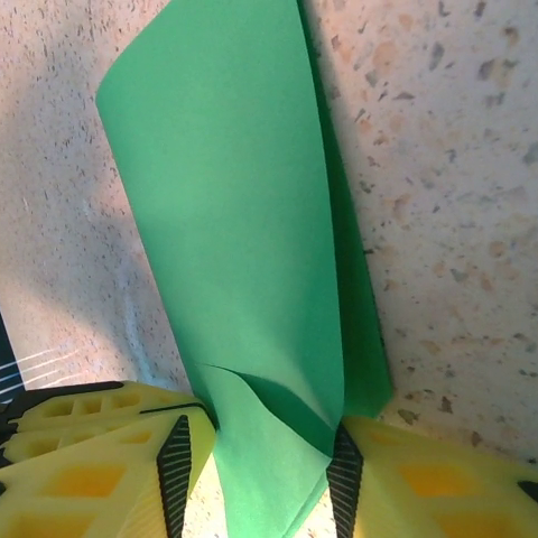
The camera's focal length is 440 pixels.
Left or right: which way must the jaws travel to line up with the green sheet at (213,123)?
left
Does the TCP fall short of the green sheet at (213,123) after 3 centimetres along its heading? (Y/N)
Y
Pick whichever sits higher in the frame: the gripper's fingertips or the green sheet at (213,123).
the green sheet at (213,123)
